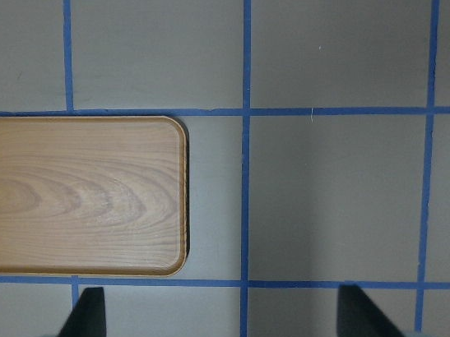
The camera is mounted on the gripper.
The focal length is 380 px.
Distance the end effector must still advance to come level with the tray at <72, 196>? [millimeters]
373mm
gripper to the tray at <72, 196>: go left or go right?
left
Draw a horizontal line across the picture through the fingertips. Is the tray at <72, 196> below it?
no
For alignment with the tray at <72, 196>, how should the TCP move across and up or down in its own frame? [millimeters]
left by 176mm, then down by 35mm
